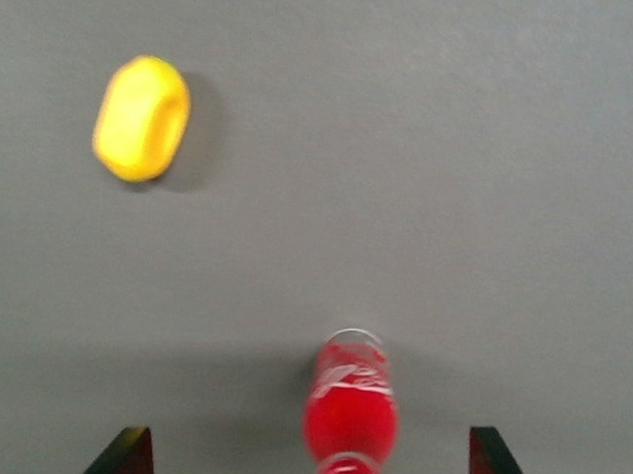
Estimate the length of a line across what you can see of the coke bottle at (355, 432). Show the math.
Physical span ≈ 4.5 cm
Edges: (306, 432), (396, 432)
Apparent span = 396 − 306 = 90 px
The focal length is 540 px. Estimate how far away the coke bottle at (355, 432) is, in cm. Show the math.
Depth = focal length × physical span / apparent span = 540 × 4.5 / 90 = 27.0 cm
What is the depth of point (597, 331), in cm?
39.0
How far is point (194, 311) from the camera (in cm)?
39.0
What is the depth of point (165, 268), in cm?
38.6
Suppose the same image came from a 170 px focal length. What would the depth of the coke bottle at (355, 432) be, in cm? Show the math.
Depth = focal length × physical span / apparent span = 170 × 4.5 / 90 = 8.5 cm
